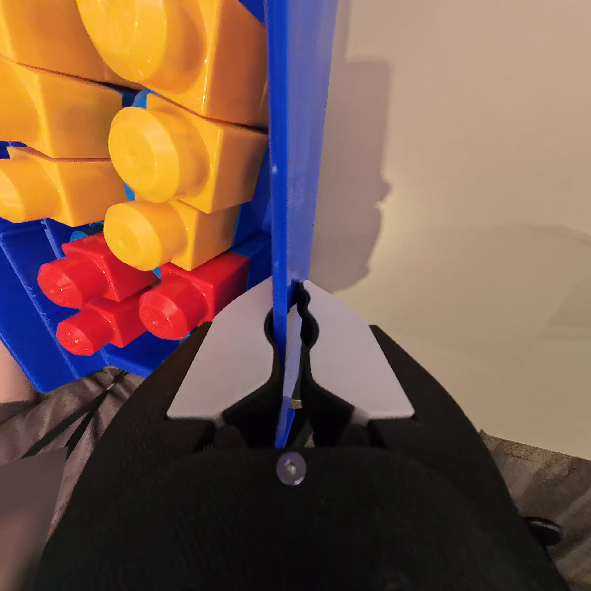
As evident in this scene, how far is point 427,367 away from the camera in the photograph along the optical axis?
0.361 m

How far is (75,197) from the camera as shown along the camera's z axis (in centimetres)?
12.9

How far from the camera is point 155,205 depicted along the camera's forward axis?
106 millimetres

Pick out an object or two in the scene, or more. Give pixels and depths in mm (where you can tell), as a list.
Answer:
- pale table [463, 159]: 247 mm
- blue bin [297, 159]

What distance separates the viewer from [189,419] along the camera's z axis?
0.063 meters

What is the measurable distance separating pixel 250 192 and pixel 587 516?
2.328 meters

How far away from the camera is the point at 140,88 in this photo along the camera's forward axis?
13.0 centimetres

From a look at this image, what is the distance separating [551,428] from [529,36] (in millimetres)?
479

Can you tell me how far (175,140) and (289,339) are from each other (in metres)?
0.088

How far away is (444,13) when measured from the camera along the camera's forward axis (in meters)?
0.207

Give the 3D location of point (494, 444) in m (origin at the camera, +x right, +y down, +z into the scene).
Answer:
(1.014, 0.759, 1.265)

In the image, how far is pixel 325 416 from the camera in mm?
72

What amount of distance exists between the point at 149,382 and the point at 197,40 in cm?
9.9

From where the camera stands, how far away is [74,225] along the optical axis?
13.5cm

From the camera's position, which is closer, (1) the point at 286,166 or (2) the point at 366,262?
(1) the point at 286,166

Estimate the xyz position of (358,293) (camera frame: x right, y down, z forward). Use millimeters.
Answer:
(85, -3, 333)

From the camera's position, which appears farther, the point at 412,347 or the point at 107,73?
the point at 412,347

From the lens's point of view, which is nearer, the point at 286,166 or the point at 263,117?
the point at 286,166
